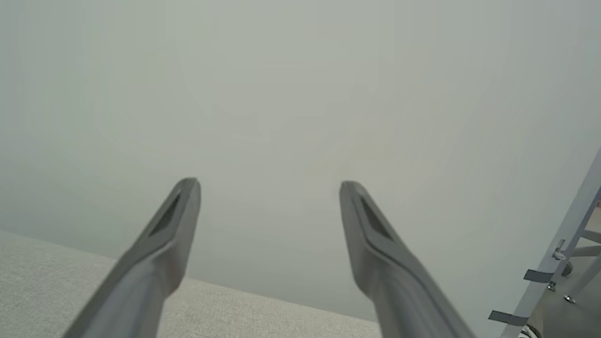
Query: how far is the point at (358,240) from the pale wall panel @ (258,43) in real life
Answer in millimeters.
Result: A string stretched from the pale wall panel @ (258,43) to the point at (358,240) would measure 483 mm.
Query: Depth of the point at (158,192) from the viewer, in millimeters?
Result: From the viewpoint of this photo, the point at (158,192) is 607 mm away.
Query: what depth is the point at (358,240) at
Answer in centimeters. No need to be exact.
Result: The estimated depth of the point at (358,240) from the camera is 9 cm.
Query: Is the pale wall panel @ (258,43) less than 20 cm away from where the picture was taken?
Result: nope
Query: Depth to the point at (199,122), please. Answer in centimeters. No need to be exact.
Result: Relative to the camera, the point at (199,122) sits at a depth of 56 cm.
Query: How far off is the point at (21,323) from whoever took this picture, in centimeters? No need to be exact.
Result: From the viewpoint of this photo, the point at (21,323) is 29 cm away.
